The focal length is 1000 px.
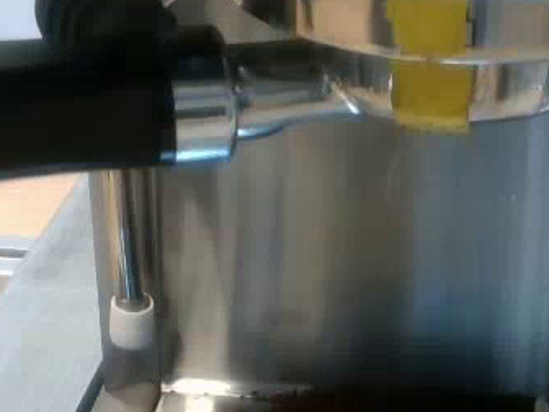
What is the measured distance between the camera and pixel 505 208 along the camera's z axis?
28.5 centimetres

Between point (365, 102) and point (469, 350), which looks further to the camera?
point (469, 350)

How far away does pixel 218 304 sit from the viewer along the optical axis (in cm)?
31.4

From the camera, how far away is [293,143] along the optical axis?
0.282 meters

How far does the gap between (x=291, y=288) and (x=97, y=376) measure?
0.081 meters

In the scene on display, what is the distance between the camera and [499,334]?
11.97 inches

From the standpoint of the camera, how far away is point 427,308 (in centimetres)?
30.3

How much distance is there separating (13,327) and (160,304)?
79 mm

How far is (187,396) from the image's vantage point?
322 mm

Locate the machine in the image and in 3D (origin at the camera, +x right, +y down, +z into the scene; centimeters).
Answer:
(466,280), at (5.8, 2.2, 29.7)

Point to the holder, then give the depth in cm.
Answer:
(221, 108), 20.1 cm

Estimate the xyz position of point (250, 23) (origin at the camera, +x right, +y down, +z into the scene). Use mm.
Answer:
(-6, -48, 270)

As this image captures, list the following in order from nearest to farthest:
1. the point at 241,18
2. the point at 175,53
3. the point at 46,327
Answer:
the point at 175,53 → the point at 241,18 → the point at 46,327

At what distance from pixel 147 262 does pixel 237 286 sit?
0.029 m

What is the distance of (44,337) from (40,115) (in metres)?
0.191

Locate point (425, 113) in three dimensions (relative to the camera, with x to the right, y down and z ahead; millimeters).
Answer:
(30, -18, 200)

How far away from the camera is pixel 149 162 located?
20.2cm

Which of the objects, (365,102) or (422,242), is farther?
(422,242)

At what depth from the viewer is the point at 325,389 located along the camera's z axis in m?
0.322
